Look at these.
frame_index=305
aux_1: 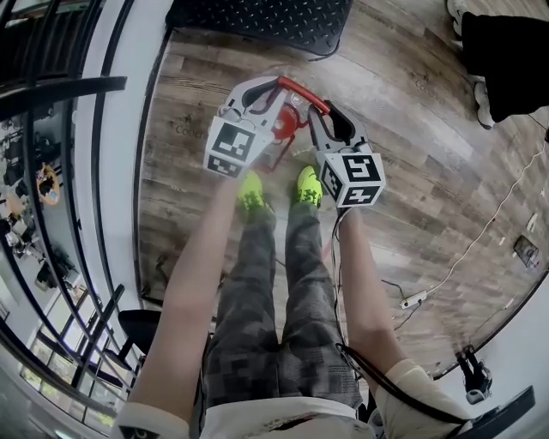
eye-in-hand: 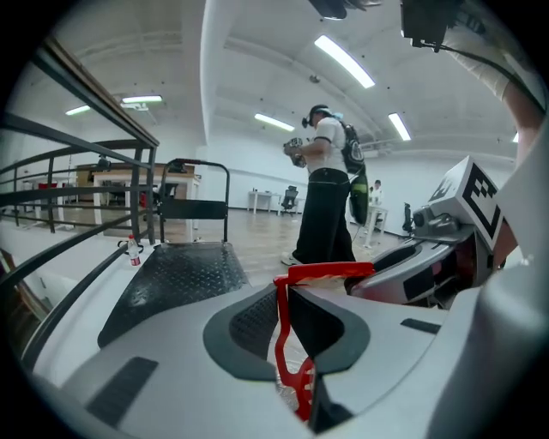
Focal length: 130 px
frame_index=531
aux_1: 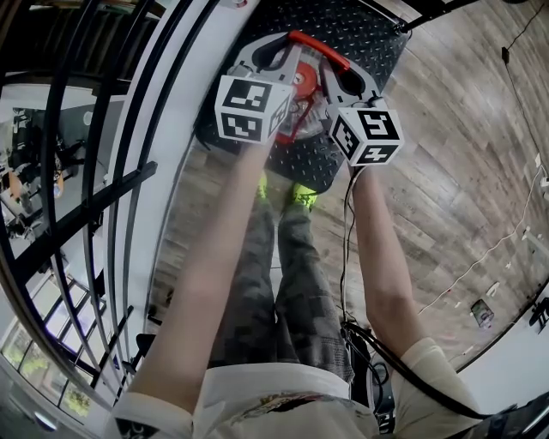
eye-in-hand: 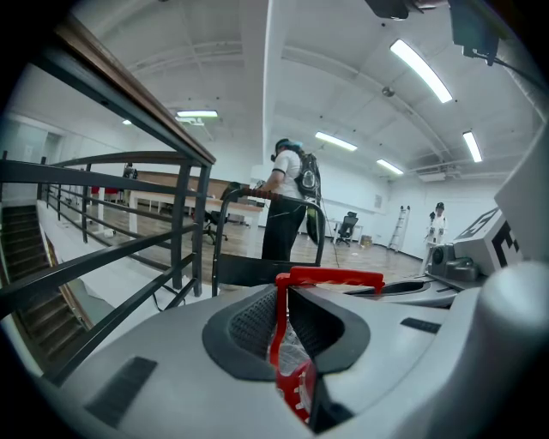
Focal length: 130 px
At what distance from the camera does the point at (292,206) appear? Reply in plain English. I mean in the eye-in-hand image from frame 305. Roughly 483 cm from the viewpoint.
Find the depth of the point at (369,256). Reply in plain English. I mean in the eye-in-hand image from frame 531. Close to 303 cm.
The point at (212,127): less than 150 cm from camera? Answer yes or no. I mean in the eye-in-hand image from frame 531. No.
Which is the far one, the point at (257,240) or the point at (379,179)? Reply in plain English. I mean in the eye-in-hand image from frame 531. The more distant is the point at (379,179).
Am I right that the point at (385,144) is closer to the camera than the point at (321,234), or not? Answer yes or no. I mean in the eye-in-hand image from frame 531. No.
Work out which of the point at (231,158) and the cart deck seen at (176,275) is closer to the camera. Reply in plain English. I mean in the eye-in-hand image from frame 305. The cart deck seen at (176,275) is in front.
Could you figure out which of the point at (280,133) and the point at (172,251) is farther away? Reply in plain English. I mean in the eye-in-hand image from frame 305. The point at (280,133) is further.
